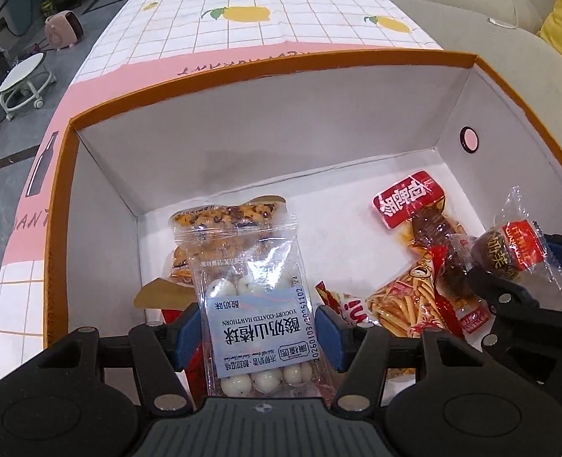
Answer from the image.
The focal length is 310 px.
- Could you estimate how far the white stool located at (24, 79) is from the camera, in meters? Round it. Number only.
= 0.86
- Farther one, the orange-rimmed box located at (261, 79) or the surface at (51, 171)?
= surface at (51, 171)
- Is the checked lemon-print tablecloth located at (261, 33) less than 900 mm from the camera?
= yes
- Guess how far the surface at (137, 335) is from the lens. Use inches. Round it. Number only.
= 3
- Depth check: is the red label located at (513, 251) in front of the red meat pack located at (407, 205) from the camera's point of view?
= yes
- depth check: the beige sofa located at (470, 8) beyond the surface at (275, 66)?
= yes
